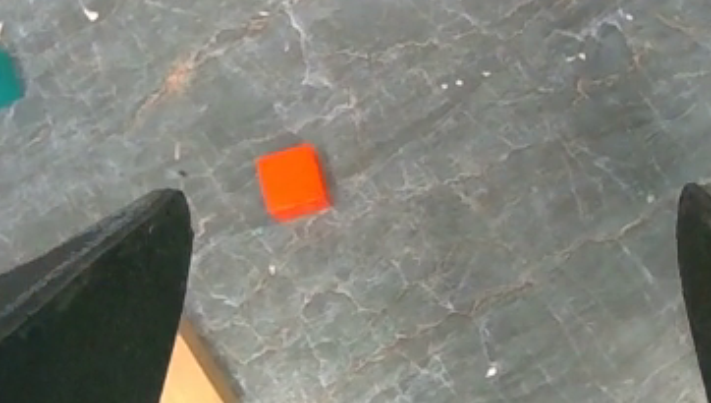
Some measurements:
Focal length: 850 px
Q1. Length of the straight line joining the point at x=6, y=85 and the point at x=582, y=52?
Options: 18.6 centimeters | 27.0 centimeters | 39.3 centimeters | 12.8 centimeters
A1. 27.0 centimeters

Q2. If I'm looking through this camera, how far away is the point at x=248, y=287?
Options: 39.1 centimeters | 22.5 centimeters
A2. 39.1 centimeters

Q3. camera to the point at x=446, y=358 distance pls
Options: 37.6 centimeters | 57.3 centimeters
A3. 37.6 centimeters

Q4. Give me the range from the camera to the point at x=605, y=209.
Options: 65.7 centimeters | 38.0 centimeters | 113.4 centimeters | 22.0 centimeters
A4. 38.0 centimeters

Q5. From the camera, how far is the point at x=411, y=148?
Options: 20.4 centimeters | 39.5 centimeters | 10.5 centimeters | 5.4 centimeters
A5. 39.5 centimeters

Q6. What's the depth of the point at x=6, y=85 in this frame?
Options: 65.7 centimeters | 40.6 centimeters
A6. 40.6 centimeters

